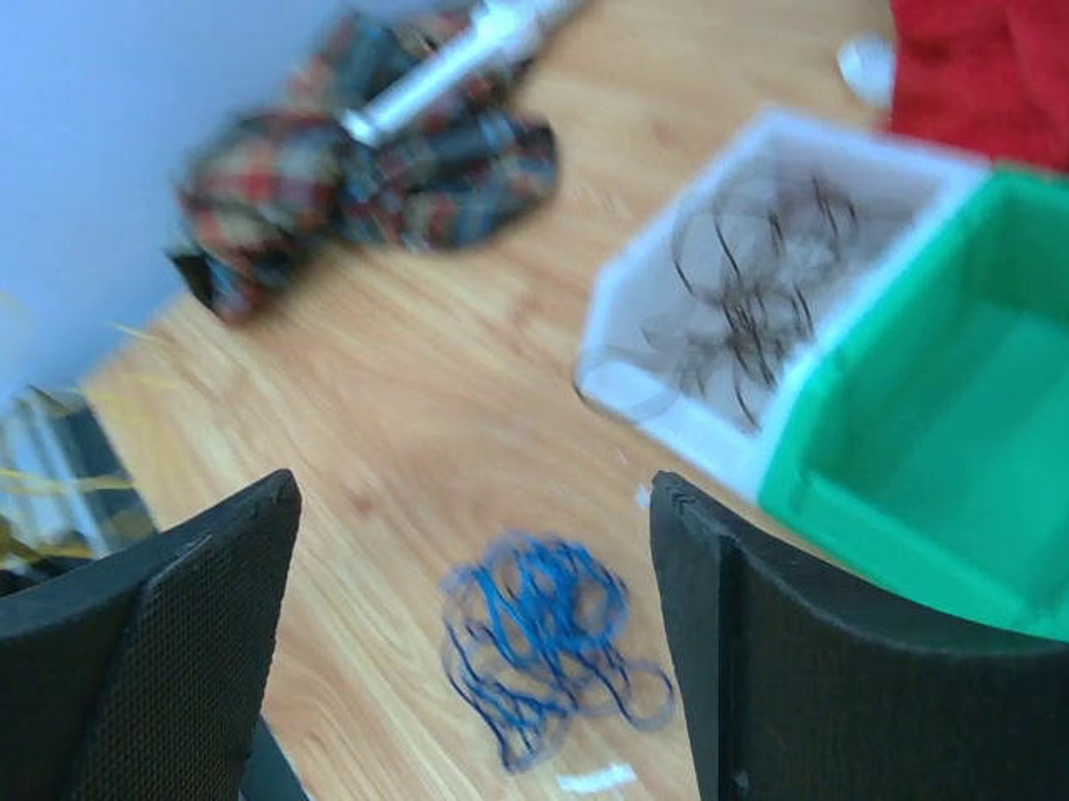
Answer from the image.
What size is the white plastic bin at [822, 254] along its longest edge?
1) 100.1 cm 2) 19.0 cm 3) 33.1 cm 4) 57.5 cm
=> 2)
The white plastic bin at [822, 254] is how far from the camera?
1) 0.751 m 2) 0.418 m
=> 2)
